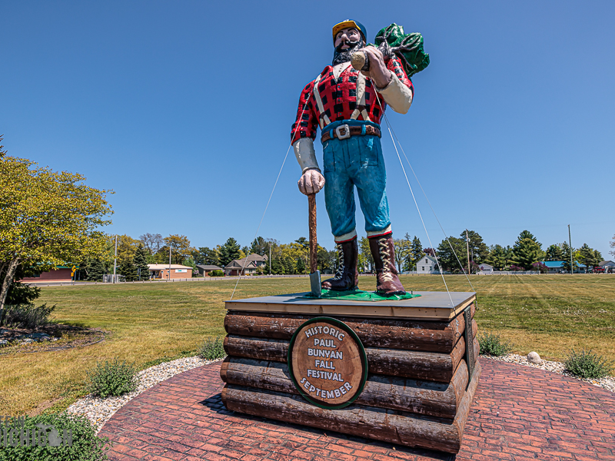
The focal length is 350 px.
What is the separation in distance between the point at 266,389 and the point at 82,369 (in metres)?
4.05

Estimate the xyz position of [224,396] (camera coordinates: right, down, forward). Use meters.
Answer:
(-0.85, 1.69, 3.62)

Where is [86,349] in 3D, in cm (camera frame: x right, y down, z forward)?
(-447, 242, 727)

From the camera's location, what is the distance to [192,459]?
272cm

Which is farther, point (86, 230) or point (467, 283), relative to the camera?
point (467, 283)

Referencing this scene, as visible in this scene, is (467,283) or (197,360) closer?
(197,360)

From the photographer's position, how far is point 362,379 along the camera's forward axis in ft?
9.63

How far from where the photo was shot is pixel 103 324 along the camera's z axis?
1079 centimetres

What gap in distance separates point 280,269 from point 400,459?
65915 mm

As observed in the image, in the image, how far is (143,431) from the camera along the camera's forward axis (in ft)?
10.7

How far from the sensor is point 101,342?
8042 mm

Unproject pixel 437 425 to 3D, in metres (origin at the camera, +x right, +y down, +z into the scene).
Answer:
(0.99, 1.49, 2.64)

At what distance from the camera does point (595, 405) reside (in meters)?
3.55

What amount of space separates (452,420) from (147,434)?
8.60 ft

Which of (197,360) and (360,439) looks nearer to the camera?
(360,439)

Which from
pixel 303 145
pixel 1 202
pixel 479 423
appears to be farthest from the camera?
pixel 1 202

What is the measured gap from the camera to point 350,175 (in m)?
3.82

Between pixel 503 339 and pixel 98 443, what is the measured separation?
7425mm

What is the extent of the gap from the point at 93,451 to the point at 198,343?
17.1 ft

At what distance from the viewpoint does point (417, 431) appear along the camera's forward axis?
269 cm

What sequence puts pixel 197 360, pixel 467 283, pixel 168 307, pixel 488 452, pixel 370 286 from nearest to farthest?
pixel 488 452 < pixel 197 360 < pixel 168 307 < pixel 370 286 < pixel 467 283

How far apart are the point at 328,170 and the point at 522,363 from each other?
423cm

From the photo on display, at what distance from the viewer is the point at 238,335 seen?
3.73 metres
